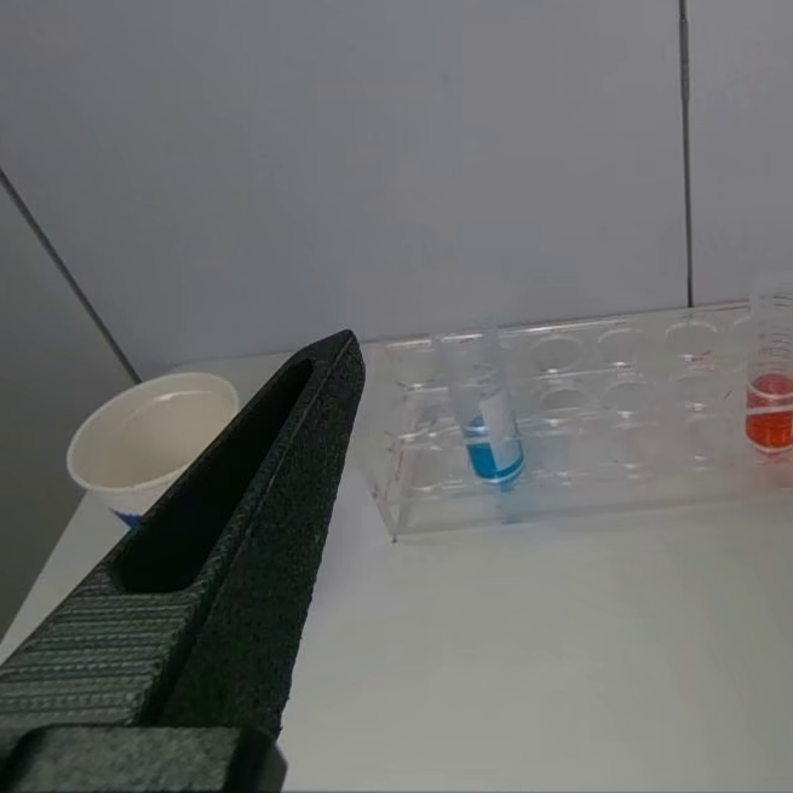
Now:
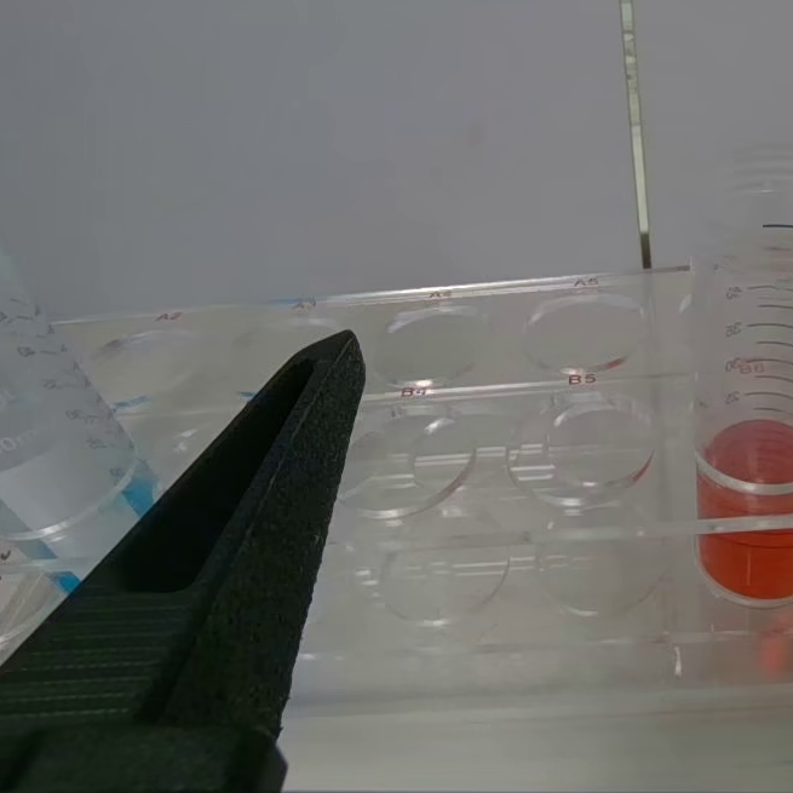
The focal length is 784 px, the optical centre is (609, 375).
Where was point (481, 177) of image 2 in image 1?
[601, 248]
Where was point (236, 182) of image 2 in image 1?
[460, 254]
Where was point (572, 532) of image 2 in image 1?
[676, 436]
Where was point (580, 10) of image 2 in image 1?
[665, 164]
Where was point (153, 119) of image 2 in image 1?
[419, 221]
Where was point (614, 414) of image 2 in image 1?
[686, 379]
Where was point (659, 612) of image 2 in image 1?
[723, 470]
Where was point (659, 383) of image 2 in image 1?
[708, 362]
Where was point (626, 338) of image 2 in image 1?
[685, 338]
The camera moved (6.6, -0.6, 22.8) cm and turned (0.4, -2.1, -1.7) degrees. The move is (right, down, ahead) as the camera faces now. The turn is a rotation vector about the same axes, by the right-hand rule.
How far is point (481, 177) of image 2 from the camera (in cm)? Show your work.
In image 1: (601, 248)
Lens distortion: small
Without the rotation = (601, 248) rotated by (-0.4, 2.1, 1.7) degrees = (633, 254)
Disparity in x = 633 - 481 = 152 px
Pixels from centre = 633 - 609 = 24 px
Depth = (focal length × move right - pixels from centre × move ahead) / disparity = (784 × 6.6 - 24 × 22.8) / 152 = (5174.4 - 547.2) / 152 = 4627.2 / 152 = 30.4 cm
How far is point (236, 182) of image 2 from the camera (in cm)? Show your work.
In image 1: (460, 254)
Lens distortion: small
Without the rotation = (460, 254) rotated by (-0.4, 2.1, 1.7) degrees = (493, 256)
Disparity in x = 493 - 236 = 257 px
Pixels from centre = 493 - 609 = -116 px
Depth = (focal length × move right - pixels from centre × move ahead) / disparity = (784 × 6.6 - (-116) × 22.8) / 257 = (5174.4 - (-2644.8)) / 257 = 7819.2 / 257 = 30.4 cm
